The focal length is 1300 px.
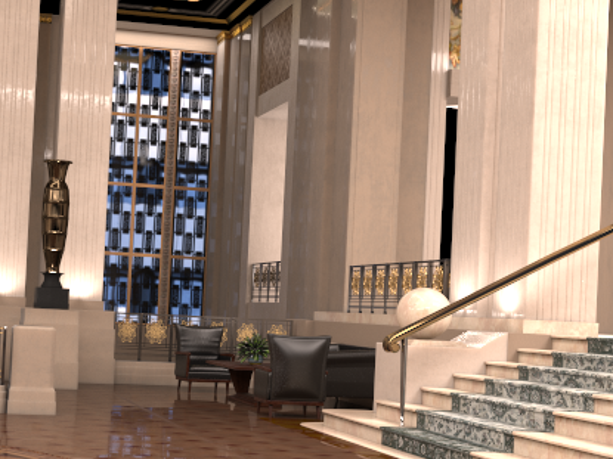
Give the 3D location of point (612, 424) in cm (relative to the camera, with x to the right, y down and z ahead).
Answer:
(194, 125, 846)

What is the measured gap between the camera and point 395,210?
17756 millimetres

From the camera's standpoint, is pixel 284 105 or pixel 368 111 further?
pixel 284 105

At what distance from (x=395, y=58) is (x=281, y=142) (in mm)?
5516

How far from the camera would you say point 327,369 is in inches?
558

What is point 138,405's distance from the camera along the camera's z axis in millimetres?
13565

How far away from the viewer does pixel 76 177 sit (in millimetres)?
17230

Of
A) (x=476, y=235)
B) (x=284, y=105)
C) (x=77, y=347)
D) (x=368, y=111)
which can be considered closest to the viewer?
(x=476, y=235)

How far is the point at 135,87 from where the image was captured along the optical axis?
81.9ft

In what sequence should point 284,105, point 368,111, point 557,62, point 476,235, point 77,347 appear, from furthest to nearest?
point 284,105 → point 368,111 → point 77,347 → point 476,235 → point 557,62

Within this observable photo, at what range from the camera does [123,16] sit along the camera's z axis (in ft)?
79.1

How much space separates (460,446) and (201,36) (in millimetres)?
17115

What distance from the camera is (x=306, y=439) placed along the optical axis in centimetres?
1087

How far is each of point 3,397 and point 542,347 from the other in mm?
4921

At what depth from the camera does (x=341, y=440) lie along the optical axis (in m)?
10.9

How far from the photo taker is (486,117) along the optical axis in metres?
13.1

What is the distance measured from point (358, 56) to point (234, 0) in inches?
234

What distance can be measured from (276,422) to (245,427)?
2.33 feet

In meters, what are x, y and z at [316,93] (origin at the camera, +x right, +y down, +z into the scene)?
(0.14, -1.94, 18.79)

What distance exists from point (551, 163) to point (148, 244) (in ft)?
45.5

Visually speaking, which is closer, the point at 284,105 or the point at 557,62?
the point at 557,62

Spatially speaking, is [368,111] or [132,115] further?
[132,115]

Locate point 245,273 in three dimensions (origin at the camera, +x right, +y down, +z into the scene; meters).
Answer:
(-1.07, 0.78, 22.84)
